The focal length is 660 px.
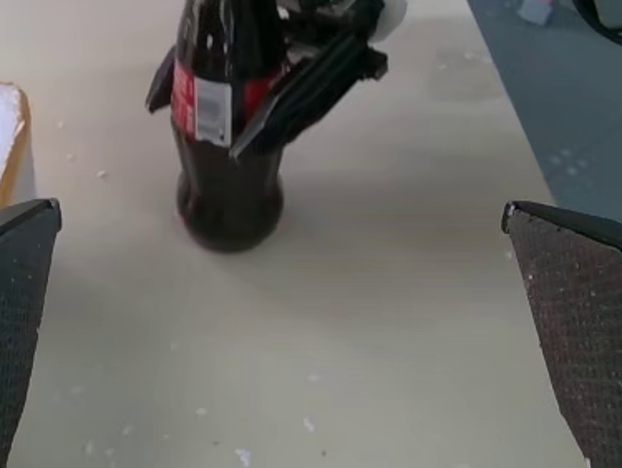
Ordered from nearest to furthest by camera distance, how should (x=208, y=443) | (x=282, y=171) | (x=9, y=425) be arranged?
(x=9, y=425) < (x=208, y=443) < (x=282, y=171)

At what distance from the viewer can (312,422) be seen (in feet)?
0.940

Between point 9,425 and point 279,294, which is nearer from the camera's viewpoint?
point 9,425

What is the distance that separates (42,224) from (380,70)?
0.232m

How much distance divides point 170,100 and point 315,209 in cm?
10.3

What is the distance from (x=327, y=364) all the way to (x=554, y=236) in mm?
219

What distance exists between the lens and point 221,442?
0.274 m

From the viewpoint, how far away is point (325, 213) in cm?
36.0

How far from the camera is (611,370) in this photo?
83 mm

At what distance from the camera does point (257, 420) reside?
283mm

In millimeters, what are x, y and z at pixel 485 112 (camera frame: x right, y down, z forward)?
(113, -81, 441)

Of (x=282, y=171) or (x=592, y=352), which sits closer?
(x=592, y=352)

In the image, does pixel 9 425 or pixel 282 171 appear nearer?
pixel 9 425

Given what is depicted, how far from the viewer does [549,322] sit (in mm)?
98

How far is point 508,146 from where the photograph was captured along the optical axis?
0.420 m

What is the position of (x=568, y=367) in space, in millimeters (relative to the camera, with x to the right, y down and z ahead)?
(34, 17, 93)

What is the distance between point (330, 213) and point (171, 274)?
9.4 cm

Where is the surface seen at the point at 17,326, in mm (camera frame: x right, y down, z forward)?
(-37, 12, 80)

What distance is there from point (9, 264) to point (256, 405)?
22.0 centimetres

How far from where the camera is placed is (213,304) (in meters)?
0.315

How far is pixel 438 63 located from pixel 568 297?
40.6 cm

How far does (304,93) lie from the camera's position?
273 millimetres

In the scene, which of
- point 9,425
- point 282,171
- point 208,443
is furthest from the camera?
point 282,171
